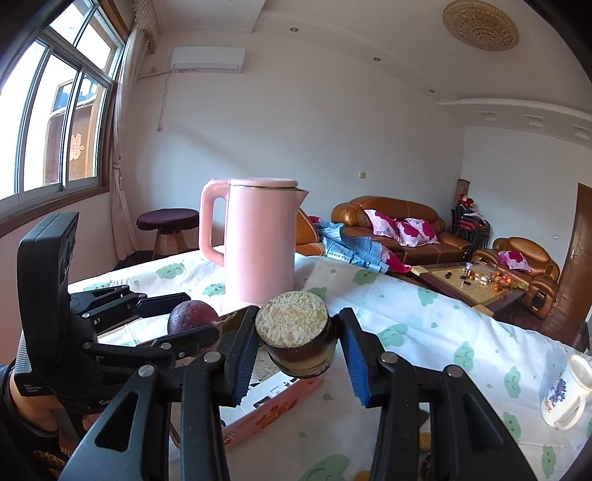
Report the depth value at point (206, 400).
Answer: 0.05 metres
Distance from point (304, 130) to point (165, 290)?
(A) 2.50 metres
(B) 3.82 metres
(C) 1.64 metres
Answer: A
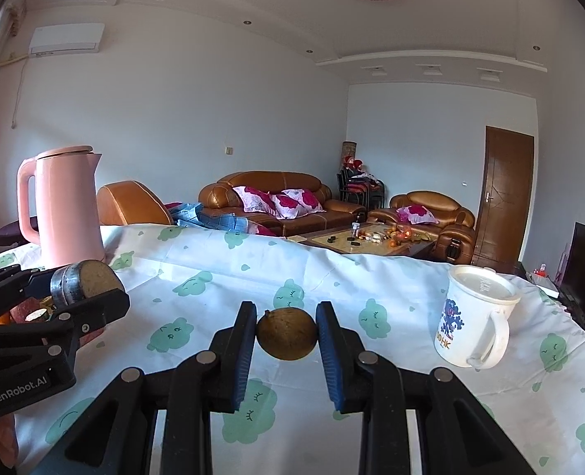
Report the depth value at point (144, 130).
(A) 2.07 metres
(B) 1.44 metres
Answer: A
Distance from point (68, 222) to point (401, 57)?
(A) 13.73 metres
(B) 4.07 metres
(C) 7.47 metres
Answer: B
